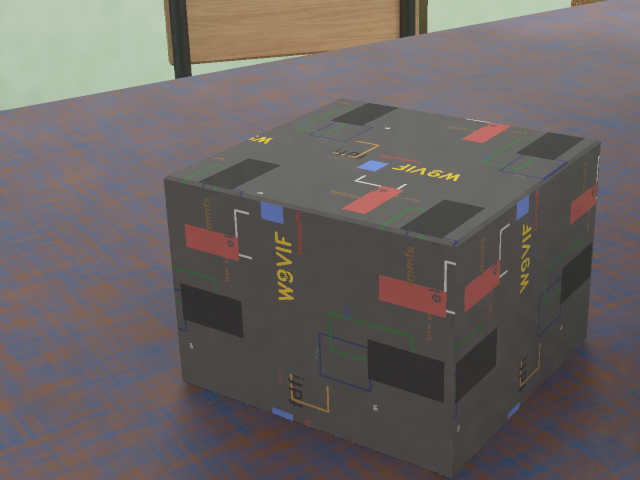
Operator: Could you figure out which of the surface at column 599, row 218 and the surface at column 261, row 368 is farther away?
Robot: the surface at column 599, row 218
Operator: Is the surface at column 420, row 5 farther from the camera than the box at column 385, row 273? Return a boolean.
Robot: true
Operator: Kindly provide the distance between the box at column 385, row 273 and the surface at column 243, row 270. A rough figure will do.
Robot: 4 cm
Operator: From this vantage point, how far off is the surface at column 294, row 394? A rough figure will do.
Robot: 28 cm
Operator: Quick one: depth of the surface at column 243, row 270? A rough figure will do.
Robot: 28 cm
